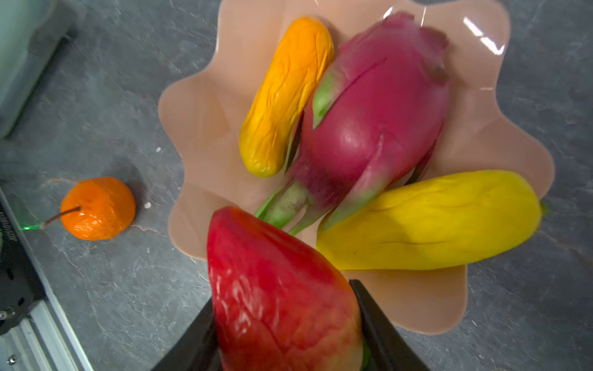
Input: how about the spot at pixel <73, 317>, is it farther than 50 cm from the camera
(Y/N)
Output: N
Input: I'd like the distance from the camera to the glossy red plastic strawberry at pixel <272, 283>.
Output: 6.8 cm
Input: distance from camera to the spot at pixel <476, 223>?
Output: 10.9 cm
